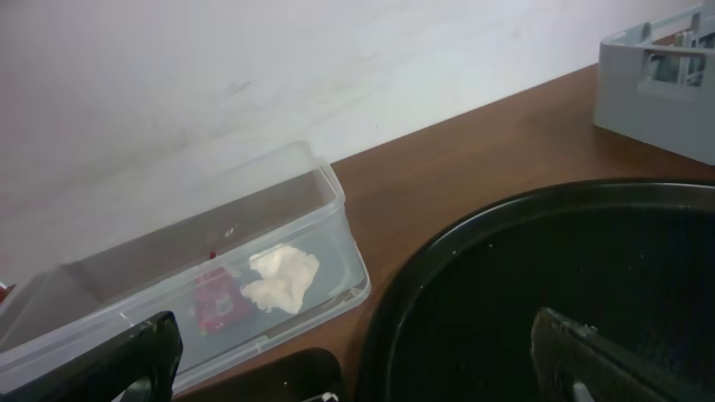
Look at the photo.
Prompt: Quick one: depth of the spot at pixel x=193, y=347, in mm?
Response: 313 millimetres, roughly.

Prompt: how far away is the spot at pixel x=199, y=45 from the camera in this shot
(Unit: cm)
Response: Close to 52.0 centimetres.

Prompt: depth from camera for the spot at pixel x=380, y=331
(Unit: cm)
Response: It's 29.1 centimetres away.

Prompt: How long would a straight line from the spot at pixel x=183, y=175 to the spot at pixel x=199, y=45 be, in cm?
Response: Roughly 20.8 centimetres.

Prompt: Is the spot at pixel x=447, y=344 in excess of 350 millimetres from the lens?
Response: no

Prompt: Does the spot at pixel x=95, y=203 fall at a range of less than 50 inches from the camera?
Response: yes

